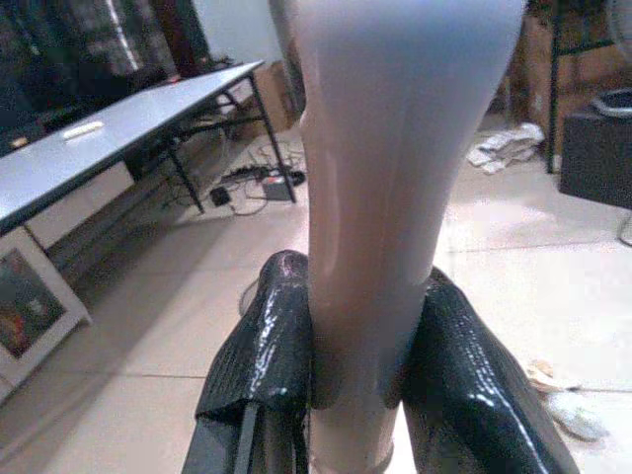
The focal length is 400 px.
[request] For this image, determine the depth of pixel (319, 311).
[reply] Roughly 6.5 cm
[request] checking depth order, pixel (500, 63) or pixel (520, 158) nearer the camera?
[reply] Pixel (500, 63)
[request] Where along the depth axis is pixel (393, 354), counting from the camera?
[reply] Roughly 6.8 cm
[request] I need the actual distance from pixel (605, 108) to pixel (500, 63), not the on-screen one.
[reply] Roughly 140.2 cm
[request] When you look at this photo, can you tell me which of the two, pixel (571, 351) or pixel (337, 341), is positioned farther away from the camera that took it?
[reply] Pixel (571, 351)
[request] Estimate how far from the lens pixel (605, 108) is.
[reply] Roughly 116.0 cm
